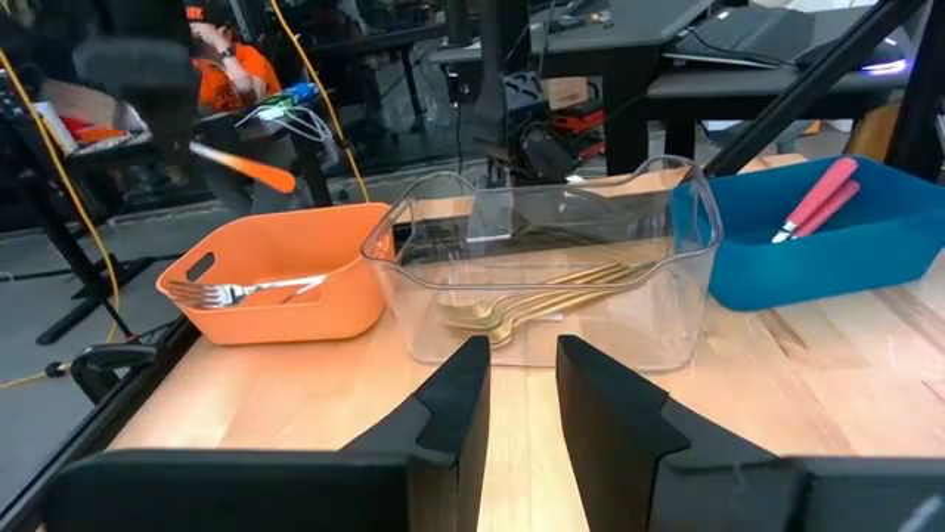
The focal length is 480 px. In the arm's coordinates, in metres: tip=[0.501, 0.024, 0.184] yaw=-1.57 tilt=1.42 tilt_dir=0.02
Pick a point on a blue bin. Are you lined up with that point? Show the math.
Blue bin: pixel (827, 263)
Going straight down, the gripper lands: below the picture
Offset right in the picture ≈ 0.238 m
Offset up in the picture ≈ 0.234 m
Picture right, in the arm's axes = (cos(yaw), sin(yaw)) = (cos(-1.57), sin(-1.57)) = (0.001, -1.000)
Picture up, in the arm's axes = (-sin(yaw), cos(yaw)) = (1.000, 0.001)
Move = offset right · picture right + offset up · picture up = 0.238 · (0.001, -1.000) + 0.234 · (1.000, 0.001) = (0.234, -0.238) m
New position = tip + move = (0.501, 0.024) + (0.234, -0.238) = (0.735, -0.214) m
Distance to move = √(0.234² + (-0.238)²) = 0.334 m
Lined up (within 0.02 m)? 0.334 ≥ 0.02, so no
